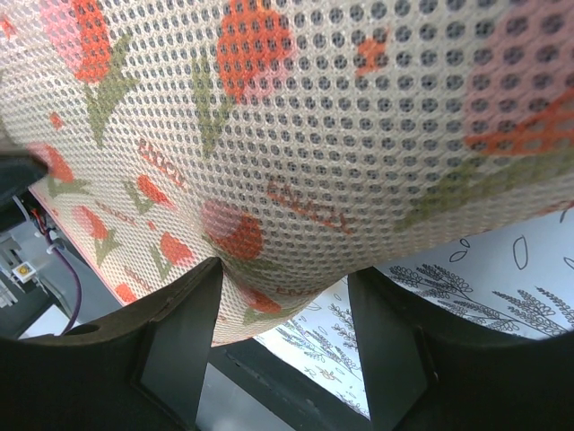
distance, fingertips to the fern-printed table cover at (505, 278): 0.081 m.
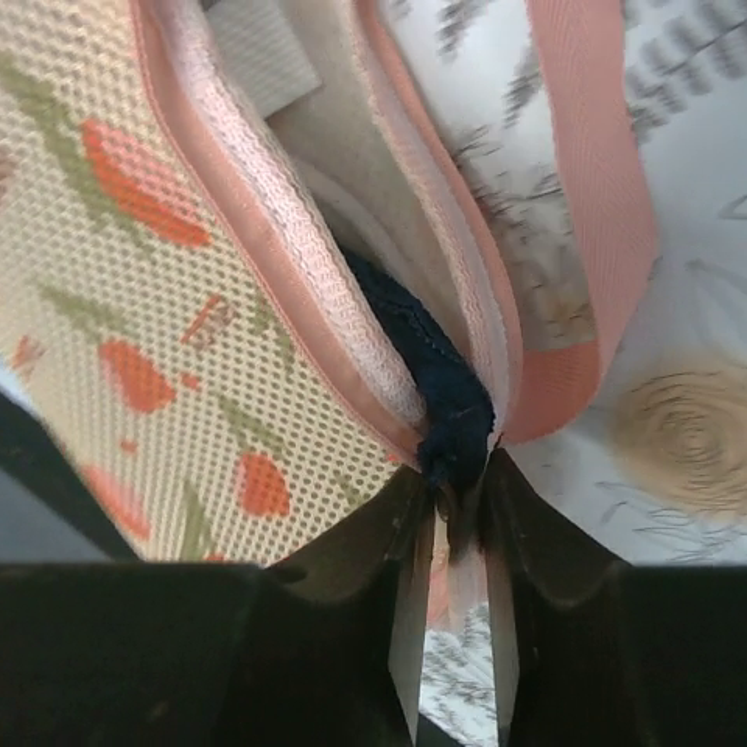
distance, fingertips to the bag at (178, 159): 0.087 m.
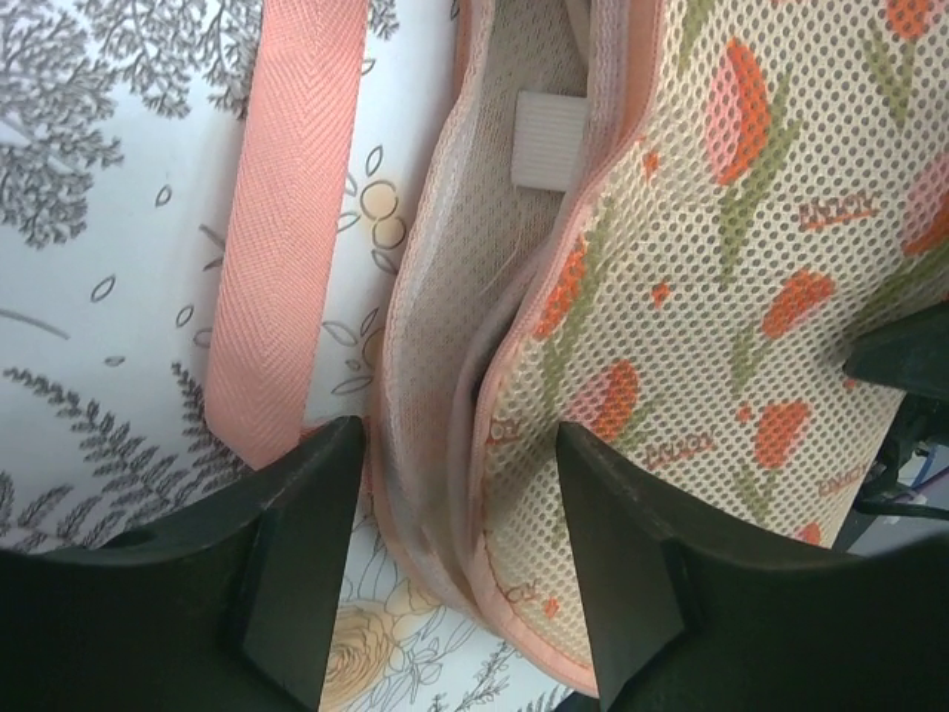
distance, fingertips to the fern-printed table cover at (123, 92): 0.100 m.
